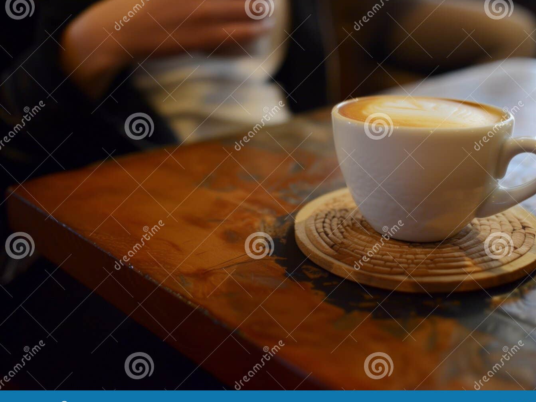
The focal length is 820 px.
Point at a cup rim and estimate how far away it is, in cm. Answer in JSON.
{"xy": [439, 128], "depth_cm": 40.0}
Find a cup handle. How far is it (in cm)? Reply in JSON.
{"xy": [525, 189], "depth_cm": 42.8}
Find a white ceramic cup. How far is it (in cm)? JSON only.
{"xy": [434, 173], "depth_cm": 40.7}
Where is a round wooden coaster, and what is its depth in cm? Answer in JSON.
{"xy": [416, 261], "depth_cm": 40.6}
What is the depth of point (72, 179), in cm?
51.8
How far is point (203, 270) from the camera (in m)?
0.410
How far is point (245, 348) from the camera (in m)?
0.363
